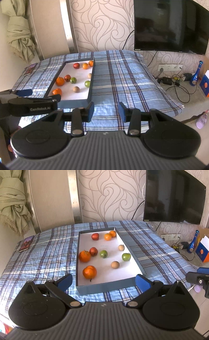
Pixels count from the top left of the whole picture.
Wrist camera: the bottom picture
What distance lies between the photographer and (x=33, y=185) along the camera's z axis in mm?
411

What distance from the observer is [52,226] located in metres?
0.630

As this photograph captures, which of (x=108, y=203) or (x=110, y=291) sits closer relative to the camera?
(x=110, y=291)

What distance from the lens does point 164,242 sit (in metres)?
0.414

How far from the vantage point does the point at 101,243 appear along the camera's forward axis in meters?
0.416

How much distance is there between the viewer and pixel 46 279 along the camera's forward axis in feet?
0.903

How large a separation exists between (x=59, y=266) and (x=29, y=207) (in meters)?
0.548

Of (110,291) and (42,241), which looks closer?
(110,291)

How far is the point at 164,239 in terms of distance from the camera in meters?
0.892

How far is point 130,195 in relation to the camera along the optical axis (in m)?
0.621

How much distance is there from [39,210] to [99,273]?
0.623m

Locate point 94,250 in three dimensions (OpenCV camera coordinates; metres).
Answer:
(-0.035, -0.007, 0.340)

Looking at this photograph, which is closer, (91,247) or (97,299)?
(97,299)

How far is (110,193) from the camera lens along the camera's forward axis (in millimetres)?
597

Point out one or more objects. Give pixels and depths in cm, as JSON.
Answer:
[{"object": "fruits", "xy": [103, 253], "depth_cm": 32.6}, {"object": "bed", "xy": [45, 255], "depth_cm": 37.8}, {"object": "tray", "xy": [129, 250], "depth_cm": 32.1}]

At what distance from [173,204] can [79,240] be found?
79.6 cm

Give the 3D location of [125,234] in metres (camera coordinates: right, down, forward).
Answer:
(0.109, -0.091, 0.483)

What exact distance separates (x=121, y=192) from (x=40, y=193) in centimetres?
57.0
